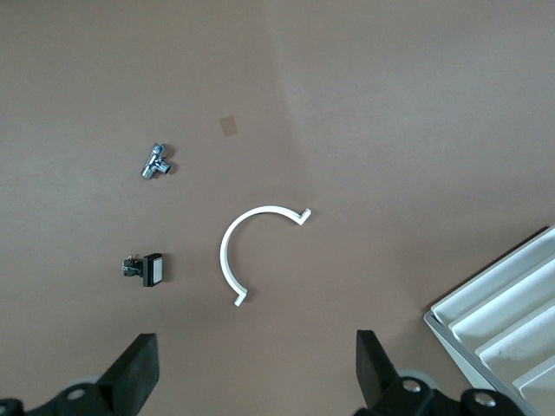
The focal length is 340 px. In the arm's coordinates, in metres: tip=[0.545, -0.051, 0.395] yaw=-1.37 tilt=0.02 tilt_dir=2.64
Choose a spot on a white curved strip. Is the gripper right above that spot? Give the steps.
White curved strip: pixel (274, 210)
Spot straight below the gripper: (278, 223)
Gap right in the image ~ -0.004 m
Gap up in the image ~ 0.023 m
Image right, in the arm's axes = (cos(yaw), sin(yaw)) = (cos(-1.37), sin(-1.37)) = (0.199, -0.980)
Image up, in the arm's axes = (-sin(yaw), cos(yaw)) = (0.980, 0.199)
Move = gap right * image right + gap up * image up = -0.004 * (0.199, -0.980) + 0.023 * (0.980, 0.199) = (0.022, 0.008) m
New position = tip + move = (0.545, -0.051) + (0.022, 0.008) = (0.567, -0.043) m
Length of the move = sqrt(0.022**2 + 0.008**2) = 0.023 m
Lined up (within 0.02 m)? 0.023 >= 0.02, so no
